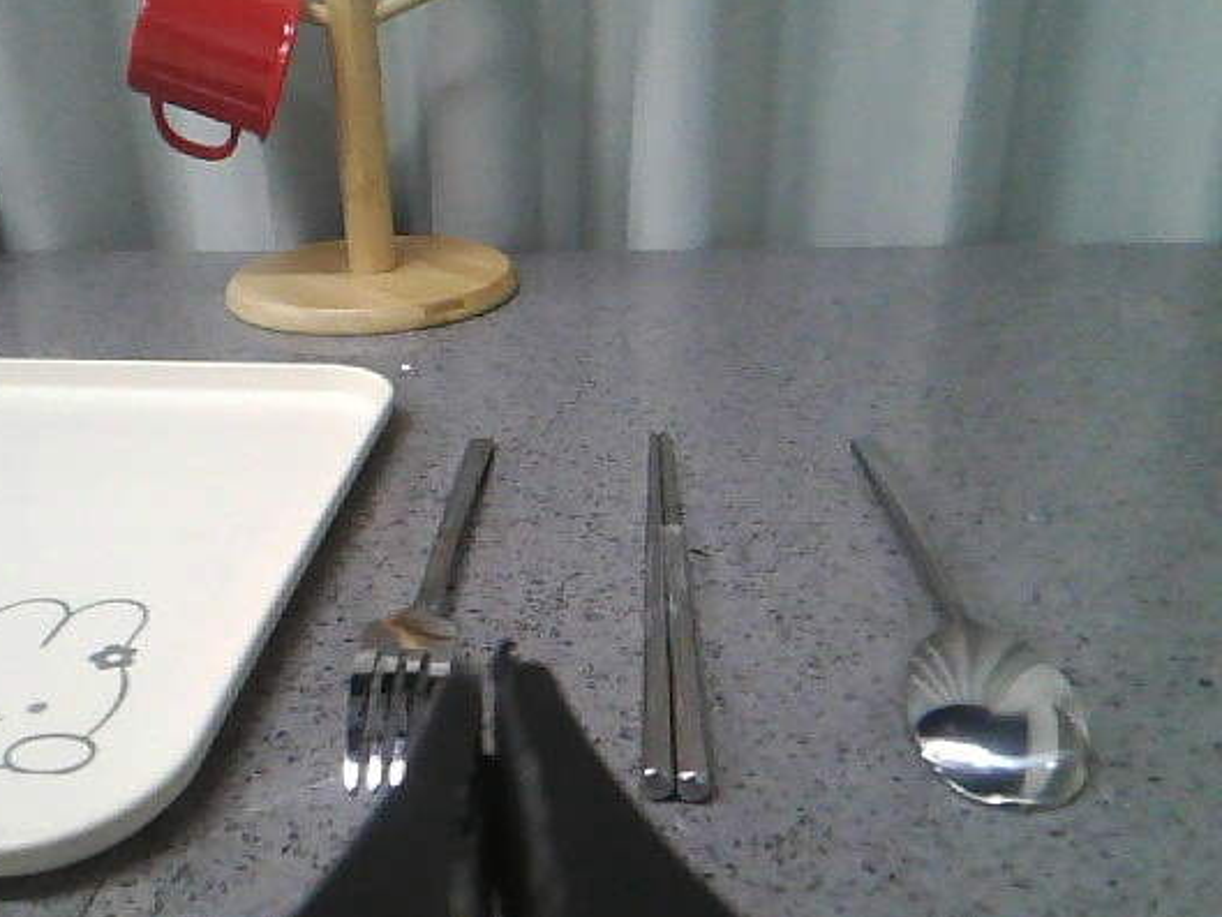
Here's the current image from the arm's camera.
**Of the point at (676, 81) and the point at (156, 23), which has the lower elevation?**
It's the point at (676, 81).

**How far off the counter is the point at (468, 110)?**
Its height is 3.0 inches.

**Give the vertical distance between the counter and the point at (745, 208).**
Its height is 0.8 inches.

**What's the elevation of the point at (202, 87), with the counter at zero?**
Its height is 4.3 inches.

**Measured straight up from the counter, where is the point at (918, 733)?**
It's 0.0 inches up.

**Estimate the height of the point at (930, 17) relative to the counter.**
It's 4.6 inches up.

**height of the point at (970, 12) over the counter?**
It's 4.7 inches up.

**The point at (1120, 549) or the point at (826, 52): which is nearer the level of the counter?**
It's the point at (1120, 549).

